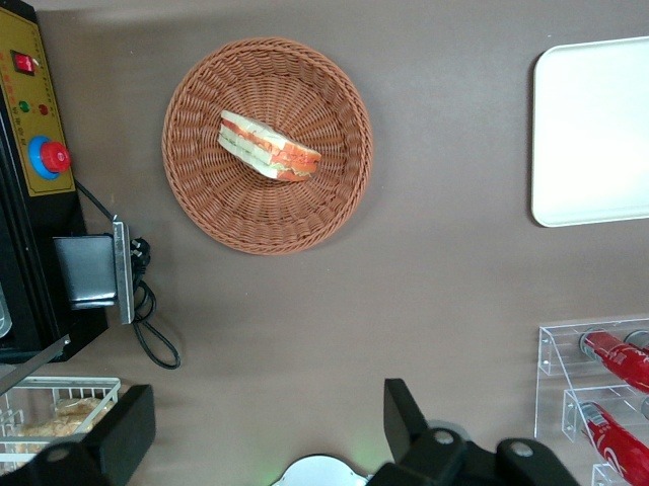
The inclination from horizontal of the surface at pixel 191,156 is 51 degrees.
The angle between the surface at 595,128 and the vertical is 90 degrees.
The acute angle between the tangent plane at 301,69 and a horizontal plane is 58 degrees.
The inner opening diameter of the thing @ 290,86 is 10.8 inches.
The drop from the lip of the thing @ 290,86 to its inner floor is 1.9 inches.
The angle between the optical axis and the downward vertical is 12 degrees.
